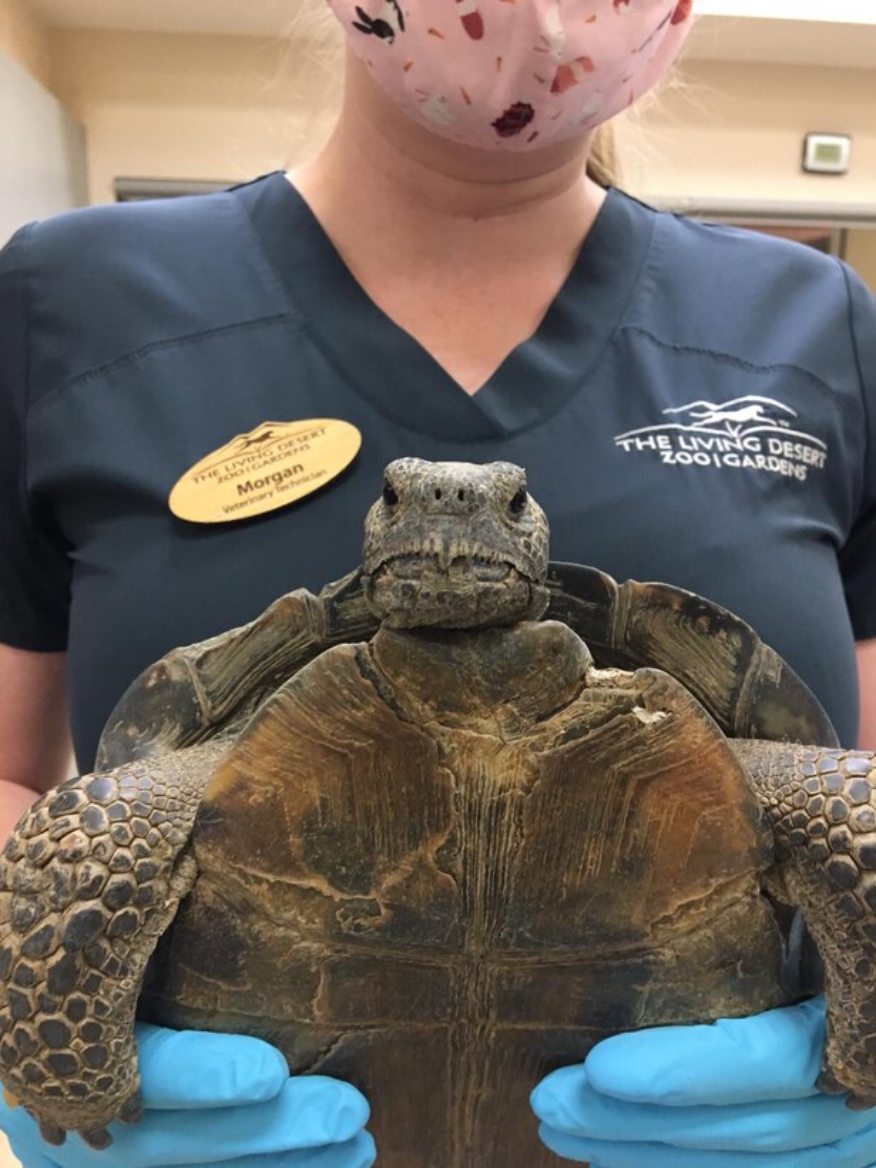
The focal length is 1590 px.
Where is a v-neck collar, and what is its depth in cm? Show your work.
Position in the image: (410, 362)
Endpoints: (288, 294), (607, 339)
Apparent size = sqrt((607 - 288)^2 + (339 - 294)^2) = 322 px
True size ≈ 12.1 cm
Depth = focal length * true size / apparent size = 1590 * 12.1 / 322 = 59.7 cm
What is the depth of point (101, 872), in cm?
48.6
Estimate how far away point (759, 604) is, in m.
0.565
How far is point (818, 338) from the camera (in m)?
0.614
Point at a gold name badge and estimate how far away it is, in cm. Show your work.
Position in the image: (265, 470)
Endpoints: (170, 506), (359, 433)
Apparent size = sqrt((359 - 170)^2 + (506 - 433)^2) = 203 px
True size ≈ 7.2 cm
Depth = focal length * true size / apparent size = 1590 * 7.2 / 203 = 56.4 cm
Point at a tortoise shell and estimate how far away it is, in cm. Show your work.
Position in the image: (576, 601)
Endpoints: (131, 687), (775, 653)
Apparent size = sqrt((775 - 131)^2 + (687 - 653)^2) = 645 px
True size ≈ 21.3 cm
Depth = focal length * true size / apparent size = 1590 * 21.3 / 645 = 52.5 cm
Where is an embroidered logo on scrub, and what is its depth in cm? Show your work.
Position in the image: (731, 439)
Endpoints: (617, 436), (825, 445)
Apparent size = sqrt((825 - 617)^2 + (445 - 436)^2) = 208 px
True size ≈ 7.7 cm
Depth = focal length * true size / apparent size = 1590 * 7.7 / 208 = 58.9 cm
